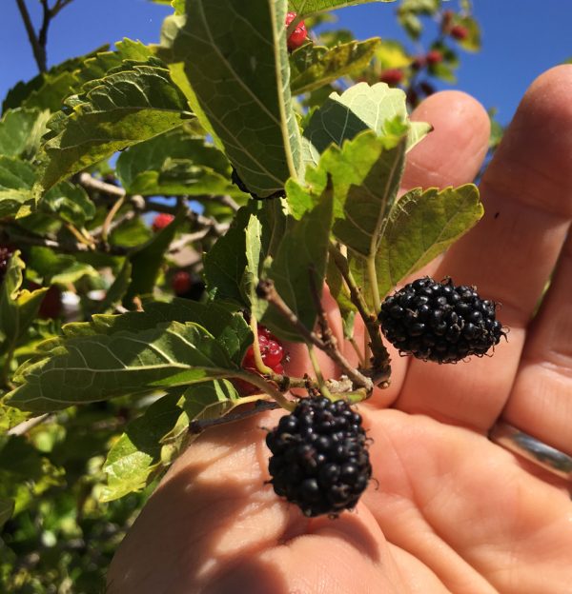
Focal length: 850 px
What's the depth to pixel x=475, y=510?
about 22.5cm
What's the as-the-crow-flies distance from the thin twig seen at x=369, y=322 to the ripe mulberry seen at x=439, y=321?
about 1.4cm
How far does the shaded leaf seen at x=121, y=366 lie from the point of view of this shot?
about 15.4cm
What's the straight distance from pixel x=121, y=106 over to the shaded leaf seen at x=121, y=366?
about 4.7cm
